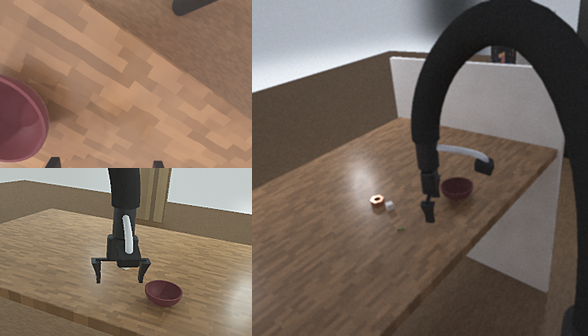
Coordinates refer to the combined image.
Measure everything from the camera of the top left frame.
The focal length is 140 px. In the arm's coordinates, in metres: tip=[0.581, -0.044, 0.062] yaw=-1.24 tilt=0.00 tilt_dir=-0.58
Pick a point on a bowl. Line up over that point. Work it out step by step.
Bowl: pixel (4, 117)
Spot straight below the gripper: (108, 147)
Gap right in the image ≈ -0.115 m
Gap up in the image ≈ 0.038 m
Image right, in the arm's axes = (cos(yaw), sin(yaw)) = (cos(-1.24), sin(-1.24)) = (0.325, -0.946)
Image up, in the arm's axes = (-sin(yaw), cos(yaw)) = (0.946, 0.325)
Move = gap right × image right + gap up × image up = -0.115 × (0.325, -0.946) + 0.038 × (0.946, 0.325) = (-0.001, 0.121) m
Goal = tip + move = (0.581, -0.044) + (-0.001, 0.121) = (0.580, 0.077) m
Length of the move = √((-0.001)² + 0.121²) = 0.121 m
Lined up to begin with (within 0.02 m)? 0.121 ≥ 0.02, so no
